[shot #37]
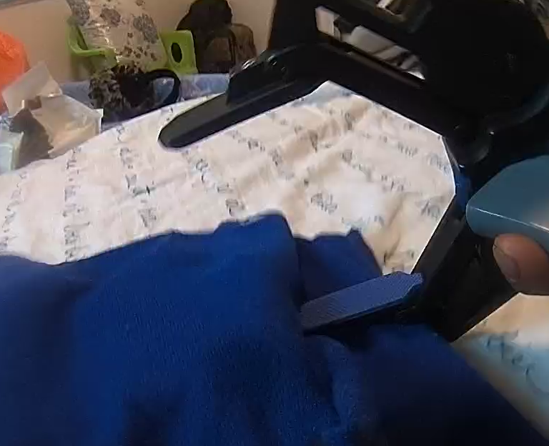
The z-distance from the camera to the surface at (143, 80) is 1023 millimetres.
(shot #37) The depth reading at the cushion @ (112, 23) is 2208 millimetres.
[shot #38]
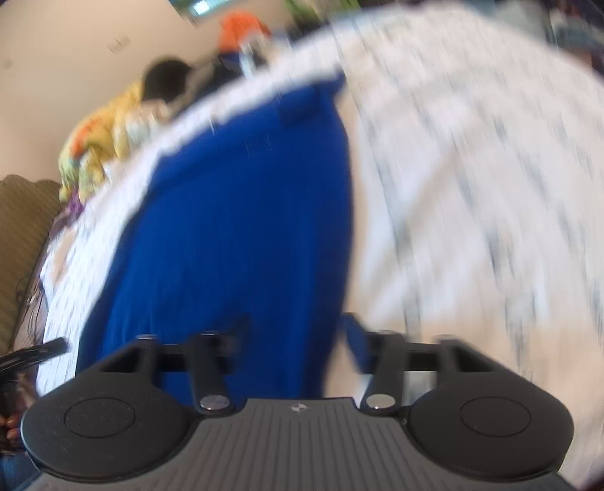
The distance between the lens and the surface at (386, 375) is 68 millimetres.
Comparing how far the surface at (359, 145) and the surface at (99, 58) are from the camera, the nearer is the surface at (359, 145).
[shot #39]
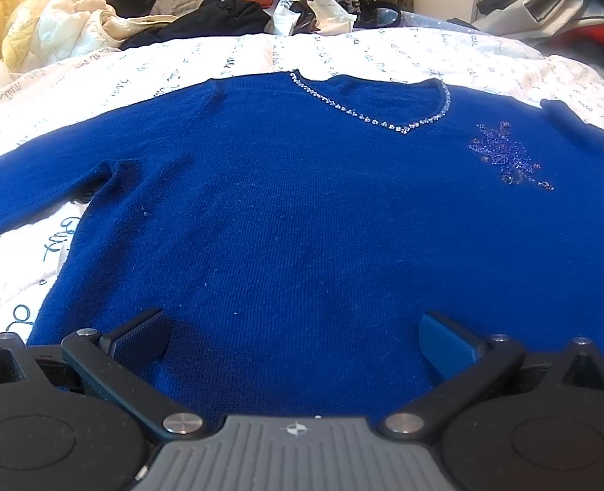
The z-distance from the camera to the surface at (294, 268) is 166 millimetres.
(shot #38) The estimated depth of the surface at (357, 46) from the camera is 516 millimetres.
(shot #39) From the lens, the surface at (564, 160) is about 262 millimetres away.
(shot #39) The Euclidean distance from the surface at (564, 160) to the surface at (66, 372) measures 356 millimetres.
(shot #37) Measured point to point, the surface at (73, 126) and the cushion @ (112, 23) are 1646 millimetres apart.
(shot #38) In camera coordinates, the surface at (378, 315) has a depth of 186 millimetres.
